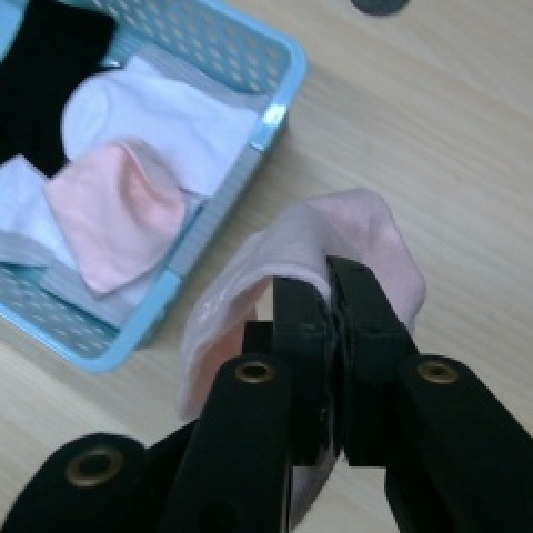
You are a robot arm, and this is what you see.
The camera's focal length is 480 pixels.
### how wide would u say the pink cloth at column 112, row 194 is
[mm]
81

### what is distance of the pink cloth at column 112, row 194 to the camera
[mm]
293

